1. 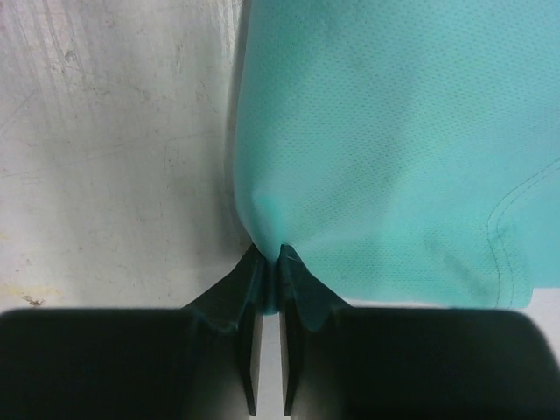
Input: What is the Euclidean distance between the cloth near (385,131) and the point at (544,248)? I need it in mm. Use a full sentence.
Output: Measured in 3D, the distance from the cloth near (385,131) to the point at (544,248) is 113 mm.
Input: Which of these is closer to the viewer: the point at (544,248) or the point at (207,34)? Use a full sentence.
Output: Of the point at (207,34) and the point at (544,248), the one nearer the lens is the point at (207,34).
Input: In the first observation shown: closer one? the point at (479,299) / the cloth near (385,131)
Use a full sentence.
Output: The point at (479,299) and the cloth near (385,131) differ in depth, and the closer of them is the cloth near (385,131).
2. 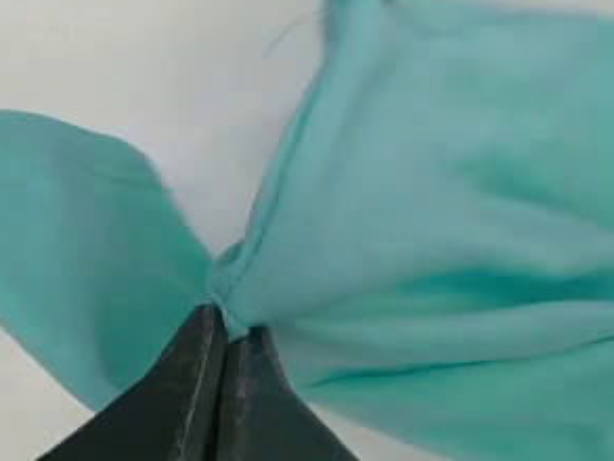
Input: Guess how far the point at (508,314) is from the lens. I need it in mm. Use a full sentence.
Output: The estimated depth of the point at (508,314) from the camera is 396 mm.
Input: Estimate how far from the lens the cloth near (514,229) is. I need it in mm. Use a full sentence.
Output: In camera coordinates, the cloth near (514,229) has a depth of 407 mm.
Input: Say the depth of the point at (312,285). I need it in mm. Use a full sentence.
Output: The camera sees the point at (312,285) at a depth of 384 mm.
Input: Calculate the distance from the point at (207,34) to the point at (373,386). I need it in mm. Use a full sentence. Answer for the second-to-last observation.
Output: The distance separating the point at (207,34) and the point at (373,386) is roughly 112 mm.
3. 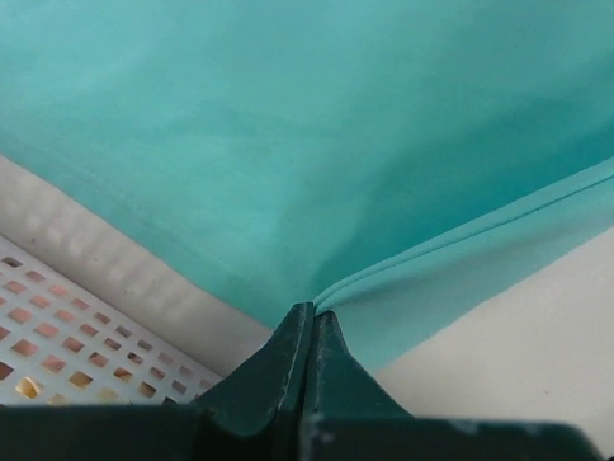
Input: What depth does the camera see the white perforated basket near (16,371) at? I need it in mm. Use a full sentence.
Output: The z-distance from the camera to the white perforated basket near (16,371) is 161 mm.
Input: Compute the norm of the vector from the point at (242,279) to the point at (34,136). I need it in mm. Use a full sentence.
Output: Between the point at (242,279) and the point at (34,136), the distance is 100 mm.
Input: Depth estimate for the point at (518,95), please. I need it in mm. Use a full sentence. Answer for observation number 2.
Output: The depth at the point at (518,95) is 430 mm.
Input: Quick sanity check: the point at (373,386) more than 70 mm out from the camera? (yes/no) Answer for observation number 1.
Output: No.
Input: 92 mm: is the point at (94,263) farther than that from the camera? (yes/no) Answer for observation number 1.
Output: Yes.
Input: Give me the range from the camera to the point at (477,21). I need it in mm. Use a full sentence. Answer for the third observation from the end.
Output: The distance between the lens and the point at (477,21) is 108 mm.
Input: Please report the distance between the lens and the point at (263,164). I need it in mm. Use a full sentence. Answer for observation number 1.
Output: The z-distance from the camera to the point at (263,164) is 123 mm.
